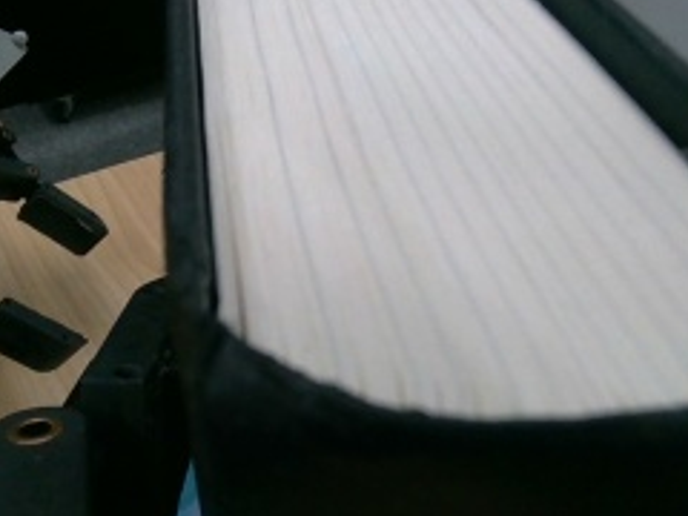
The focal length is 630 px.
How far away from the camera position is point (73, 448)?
64 millimetres

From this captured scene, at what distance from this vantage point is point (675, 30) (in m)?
1.424

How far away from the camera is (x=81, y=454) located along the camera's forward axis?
64mm

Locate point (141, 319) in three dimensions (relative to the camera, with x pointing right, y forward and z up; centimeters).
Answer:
(-2.9, 8.7, -0.9)

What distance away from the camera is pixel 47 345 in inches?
9.47

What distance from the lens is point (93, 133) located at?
1481 millimetres

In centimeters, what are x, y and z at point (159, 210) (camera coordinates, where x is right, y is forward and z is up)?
(-12.1, 39.6, 3.1)

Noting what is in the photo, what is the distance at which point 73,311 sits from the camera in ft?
1.085

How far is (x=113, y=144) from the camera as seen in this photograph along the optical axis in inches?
57.41

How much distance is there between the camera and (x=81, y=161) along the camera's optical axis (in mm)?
1401

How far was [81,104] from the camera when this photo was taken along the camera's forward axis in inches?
61.55
